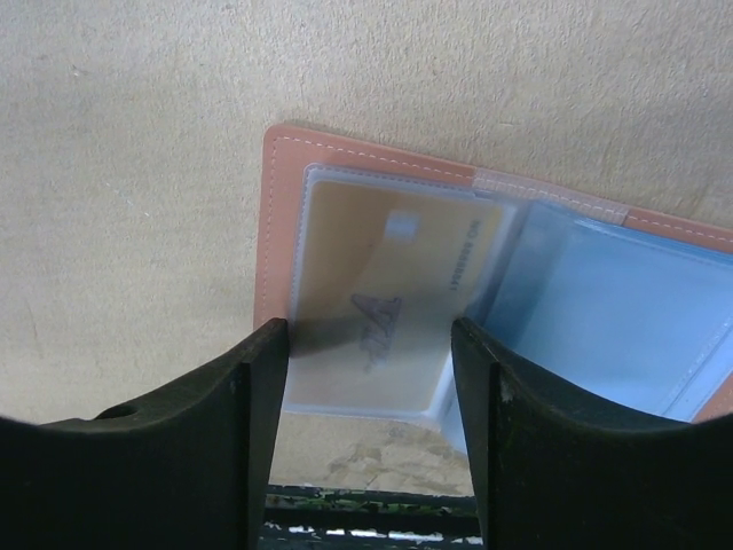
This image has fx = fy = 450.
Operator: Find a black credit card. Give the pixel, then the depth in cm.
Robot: The camera can't see the black credit card from here.
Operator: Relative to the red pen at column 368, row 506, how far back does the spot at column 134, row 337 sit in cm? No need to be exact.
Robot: No red pen in view, so I can't say.
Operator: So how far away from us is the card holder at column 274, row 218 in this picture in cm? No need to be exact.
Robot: Somewhere near 14 centimeters.
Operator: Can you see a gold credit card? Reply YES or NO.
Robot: YES
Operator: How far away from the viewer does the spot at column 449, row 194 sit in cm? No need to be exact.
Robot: Maybe 13 centimeters.
